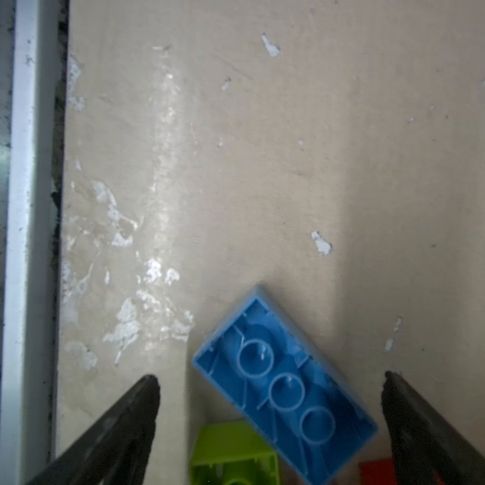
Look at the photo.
The gripper should point straight at the blue lego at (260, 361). How far must it move in each in-plane direction? Give it in mm. No need to be exact. Digits only. Positive means right and up. -> -3, +5
How far forward is the blue lego, measured from the fingertips along where the gripper points? Give it in mm. No need to be exact. Digits only. -> 9
